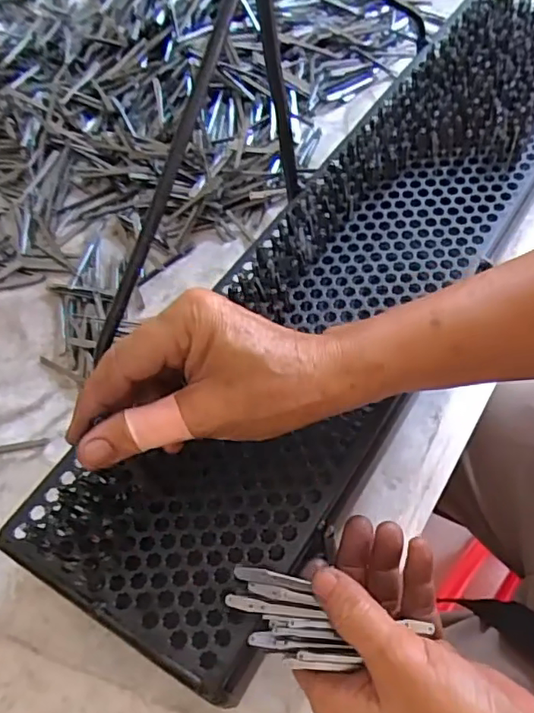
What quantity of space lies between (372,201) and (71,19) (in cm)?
49.6

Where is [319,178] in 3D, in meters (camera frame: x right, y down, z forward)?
(0.040, -0.129, 0.440)

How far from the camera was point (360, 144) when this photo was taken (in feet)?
1.436

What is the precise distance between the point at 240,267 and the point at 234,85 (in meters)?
0.276

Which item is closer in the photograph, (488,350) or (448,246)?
(488,350)

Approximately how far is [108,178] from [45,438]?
26.6 centimetres

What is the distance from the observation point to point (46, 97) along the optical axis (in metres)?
0.632

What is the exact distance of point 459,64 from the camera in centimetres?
47.4

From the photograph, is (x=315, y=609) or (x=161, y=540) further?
(x=161, y=540)

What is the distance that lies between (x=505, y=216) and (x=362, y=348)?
19.7cm

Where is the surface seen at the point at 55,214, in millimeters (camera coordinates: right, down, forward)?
(-186, -123, 553)

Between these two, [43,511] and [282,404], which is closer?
[282,404]

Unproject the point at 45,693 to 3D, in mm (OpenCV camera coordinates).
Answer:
(-124, 190, 322)

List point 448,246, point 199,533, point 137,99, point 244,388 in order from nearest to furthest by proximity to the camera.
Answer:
point 244,388 → point 199,533 → point 448,246 → point 137,99

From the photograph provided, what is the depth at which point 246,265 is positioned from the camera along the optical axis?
1.309ft

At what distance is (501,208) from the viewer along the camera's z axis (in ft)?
1.325

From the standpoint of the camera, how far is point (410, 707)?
205 mm

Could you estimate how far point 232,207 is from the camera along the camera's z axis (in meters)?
0.523

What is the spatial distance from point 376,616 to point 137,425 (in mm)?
134

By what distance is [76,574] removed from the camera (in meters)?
0.293

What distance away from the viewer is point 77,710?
12.38 inches

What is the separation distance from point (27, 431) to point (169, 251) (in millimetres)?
184

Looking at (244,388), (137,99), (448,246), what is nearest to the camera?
(244,388)
